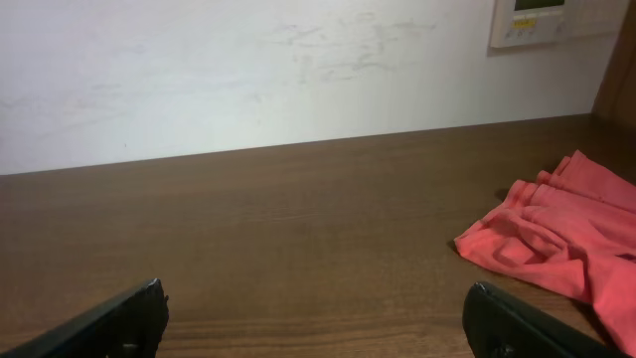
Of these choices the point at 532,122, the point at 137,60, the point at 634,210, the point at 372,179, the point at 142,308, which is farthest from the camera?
the point at 532,122

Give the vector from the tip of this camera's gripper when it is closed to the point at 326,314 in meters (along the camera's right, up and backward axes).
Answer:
(0.010, -0.088, -0.194)

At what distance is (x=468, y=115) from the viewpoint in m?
0.614

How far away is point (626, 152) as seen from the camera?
47.8 centimetres

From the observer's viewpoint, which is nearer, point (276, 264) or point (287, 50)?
point (276, 264)

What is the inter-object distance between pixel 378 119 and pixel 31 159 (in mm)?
678

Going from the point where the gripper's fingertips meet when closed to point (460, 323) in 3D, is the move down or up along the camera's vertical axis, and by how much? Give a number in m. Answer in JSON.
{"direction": "down", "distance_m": 0.087}

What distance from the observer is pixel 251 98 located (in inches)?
23.03

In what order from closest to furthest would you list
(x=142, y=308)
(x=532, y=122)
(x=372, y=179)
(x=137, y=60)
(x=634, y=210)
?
(x=142, y=308) < (x=634, y=210) < (x=372, y=179) < (x=137, y=60) < (x=532, y=122)

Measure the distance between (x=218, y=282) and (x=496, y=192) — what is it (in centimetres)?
36.4

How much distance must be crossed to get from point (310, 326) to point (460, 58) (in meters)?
0.514

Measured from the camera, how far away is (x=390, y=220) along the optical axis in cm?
39.7

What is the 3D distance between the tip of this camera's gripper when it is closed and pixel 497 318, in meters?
0.048

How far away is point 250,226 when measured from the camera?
0.416 m

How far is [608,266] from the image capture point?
0.260 meters

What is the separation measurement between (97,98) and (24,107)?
135 mm

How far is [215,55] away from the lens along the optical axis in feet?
1.797

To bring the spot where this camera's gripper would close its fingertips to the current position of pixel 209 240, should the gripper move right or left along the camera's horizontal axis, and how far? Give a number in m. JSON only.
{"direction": "left", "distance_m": 0.131}

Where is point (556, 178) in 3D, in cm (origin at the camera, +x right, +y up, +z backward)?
(30.8, -0.1, -40.8)

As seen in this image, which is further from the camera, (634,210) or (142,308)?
(634,210)

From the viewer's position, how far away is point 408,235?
0.370 meters

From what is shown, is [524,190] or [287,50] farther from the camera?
[287,50]

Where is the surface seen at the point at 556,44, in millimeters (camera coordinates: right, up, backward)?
(422, 234, -559)

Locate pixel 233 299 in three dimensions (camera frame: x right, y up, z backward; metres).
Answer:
(-0.080, -0.119, -0.313)

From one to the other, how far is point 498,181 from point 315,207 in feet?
0.842

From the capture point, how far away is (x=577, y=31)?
21.43 inches

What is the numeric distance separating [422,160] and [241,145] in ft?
1.098
